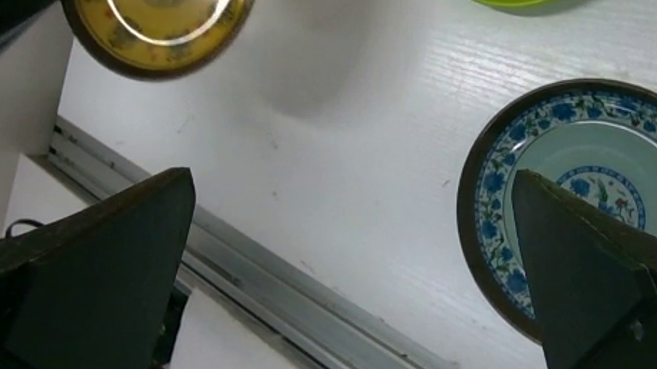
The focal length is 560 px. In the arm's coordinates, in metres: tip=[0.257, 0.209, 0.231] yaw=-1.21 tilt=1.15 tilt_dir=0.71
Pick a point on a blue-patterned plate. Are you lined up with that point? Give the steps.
Blue-patterned plate: at (611, 142)
Going straight down, the gripper lands at: (595, 191)
Offset right in the image ≈ 0.012 m
Offset up in the image ≈ 0.026 m
Image right, in the arm's axes = (cos(yaw), sin(yaw)) = (cos(-1.21), sin(-1.21)) = (0.353, -0.936)
Image up, in the arm's axes = (-sin(yaw), cos(yaw)) = (0.936, 0.353)
Move = offset right × image right + offset up × image up = 0.012 × (0.353, -0.936) + 0.026 × (0.936, 0.353) = (0.029, -0.002) m
Goal = tip + move = (0.257, 0.209) + (0.029, -0.002) = (0.286, 0.207) m
Length of the move = √(0.029² + (-0.002)²) = 0.029 m
Lined up (within 0.02 m)? 0.029 ≥ 0.02, so no
